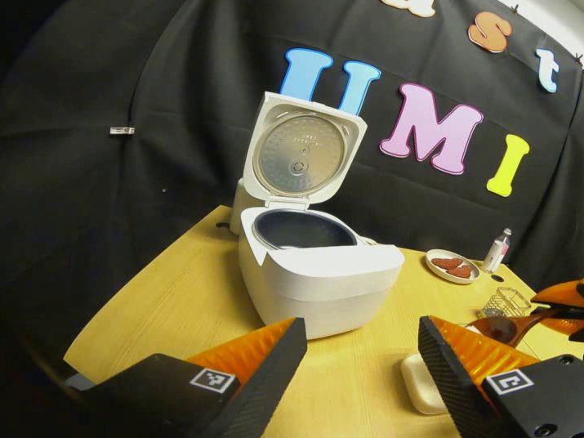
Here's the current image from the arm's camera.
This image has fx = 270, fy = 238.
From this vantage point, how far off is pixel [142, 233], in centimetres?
Approx. 93.3 centimetres.

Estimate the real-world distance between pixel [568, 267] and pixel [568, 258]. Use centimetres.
Approx. 5.1 centimetres.

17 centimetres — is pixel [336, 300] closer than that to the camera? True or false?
False.

